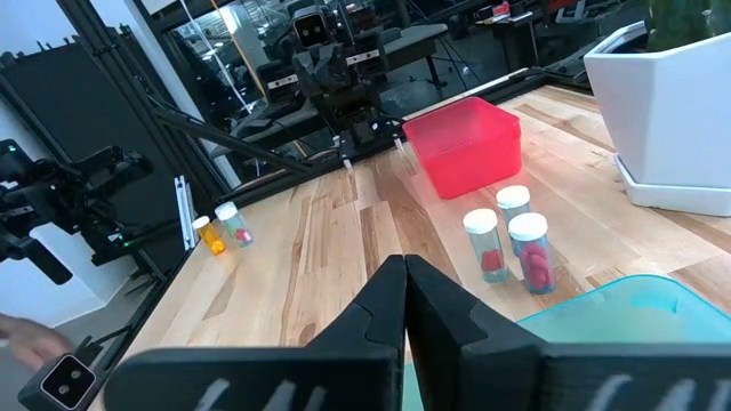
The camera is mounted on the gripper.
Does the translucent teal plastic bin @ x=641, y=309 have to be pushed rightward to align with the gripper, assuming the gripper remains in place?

no

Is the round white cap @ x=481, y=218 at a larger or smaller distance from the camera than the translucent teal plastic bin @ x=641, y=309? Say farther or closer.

farther

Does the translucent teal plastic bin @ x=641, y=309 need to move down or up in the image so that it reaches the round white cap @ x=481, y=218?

up

